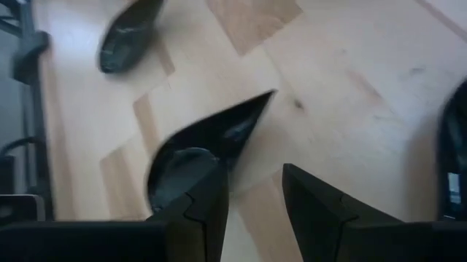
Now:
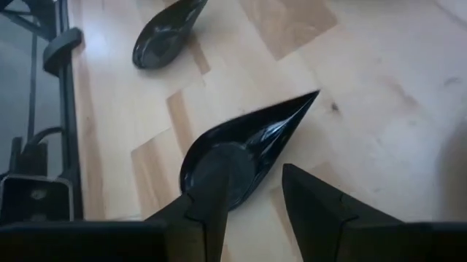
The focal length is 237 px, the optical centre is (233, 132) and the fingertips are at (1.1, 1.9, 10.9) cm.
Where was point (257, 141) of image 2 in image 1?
[221, 145]
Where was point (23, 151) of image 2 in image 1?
out of view
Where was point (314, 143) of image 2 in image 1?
[278, 143]
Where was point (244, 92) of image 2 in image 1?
[209, 93]
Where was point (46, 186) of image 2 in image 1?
[12, 203]
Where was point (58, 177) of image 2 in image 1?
[25, 193]
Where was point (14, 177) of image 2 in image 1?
out of view
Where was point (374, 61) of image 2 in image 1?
[338, 52]
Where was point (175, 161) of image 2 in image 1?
[142, 169]
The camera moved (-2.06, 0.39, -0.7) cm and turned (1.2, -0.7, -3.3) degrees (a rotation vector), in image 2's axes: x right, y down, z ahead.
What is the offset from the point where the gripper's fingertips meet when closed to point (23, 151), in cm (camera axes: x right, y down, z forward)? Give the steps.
In image 1: out of view, so can't triangulate
Estimated depth ≈ 18.5 cm
Right of the camera ≈ -16.6 cm
Down from the camera ≈ 1.5 cm
From the fingertips = (right, down, depth) - fingertips = (-16.6, 1.5, 18.5) - (1.1, 1.9, 10.9) = (-17.7, -0.4, 7.6) cm
Is that point where the fingertips would close? no
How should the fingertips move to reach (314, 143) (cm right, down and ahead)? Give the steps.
In image 1: (278, 143)
Lens distortion: small
Without the rotation = (278, 143) rotated by (-1.2, 0.7, 3.3) degrees = (280, 151)
Disparity in x = 280 - 314 = -34 px
Pixels from centre = 280 - 233 = 47 px
Depth = (focal length * move right - pixels from centre * move ahead) / disparity = (237 * (-2.06) - 47 * (-0.7)) / (-34) = (-488.22 - (-32.9)) / (-34) = -455.32 / (-34) = 13.4 cm
Right of the camera = (x - centre x) * depth / focal length = (314 - 233) * 13.4 / 237 = 4.6 cm
Down from the camera = (y - centre y) * depth / focal length = (143 - 132) * 13.4 / 237 = 0.6 cm
From the fingertips = (right, down, depth) - fingertips = (4.6, 0.6, 13.4) - (1.1, 1.9, 10.9) = (3.5, -1.3, 2.5) cm
Is that point where the fingertips would close? no
